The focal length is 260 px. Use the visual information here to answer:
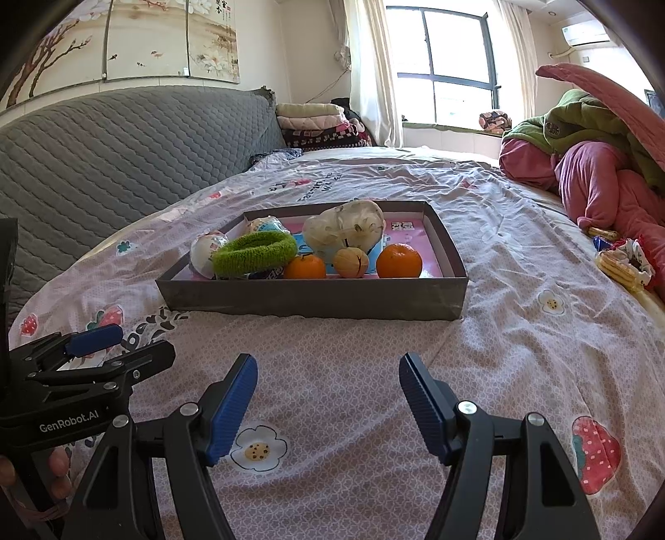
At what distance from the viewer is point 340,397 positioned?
0.452 ft

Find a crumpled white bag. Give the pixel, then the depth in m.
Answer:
[346, 227], 0.242 m

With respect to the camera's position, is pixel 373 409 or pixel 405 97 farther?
pixel 405 97

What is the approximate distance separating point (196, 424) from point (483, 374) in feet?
0.508

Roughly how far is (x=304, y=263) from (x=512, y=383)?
0.606 feet

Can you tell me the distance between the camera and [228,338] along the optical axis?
187 mm

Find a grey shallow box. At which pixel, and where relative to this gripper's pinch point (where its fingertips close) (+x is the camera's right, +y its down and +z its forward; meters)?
(312, 298), offset (-0.015, -0.031, 0.068)

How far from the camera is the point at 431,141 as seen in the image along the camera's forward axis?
2.274 meters

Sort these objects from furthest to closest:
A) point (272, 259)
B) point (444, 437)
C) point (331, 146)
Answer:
point (331, 146) > point (272, 259) > point (444, 437)

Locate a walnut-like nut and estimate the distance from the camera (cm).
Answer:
(352, 262), 22.4 cm

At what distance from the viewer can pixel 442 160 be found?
0.754 metres

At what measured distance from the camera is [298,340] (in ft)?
0.586

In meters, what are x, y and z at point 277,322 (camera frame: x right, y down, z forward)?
(-0.042, 0.025, 0.200)

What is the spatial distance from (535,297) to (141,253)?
59.5 centimetres

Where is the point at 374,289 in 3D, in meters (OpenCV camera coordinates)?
(0.032, -0.001, 0.184)

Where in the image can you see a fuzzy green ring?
(254, 254)

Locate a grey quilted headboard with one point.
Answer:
[104,158]

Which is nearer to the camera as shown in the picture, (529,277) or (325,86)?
(529,277)

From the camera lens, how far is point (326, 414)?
130 mm

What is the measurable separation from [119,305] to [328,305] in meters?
0.261

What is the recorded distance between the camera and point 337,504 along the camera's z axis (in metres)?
0.088

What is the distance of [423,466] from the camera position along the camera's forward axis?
0.098m
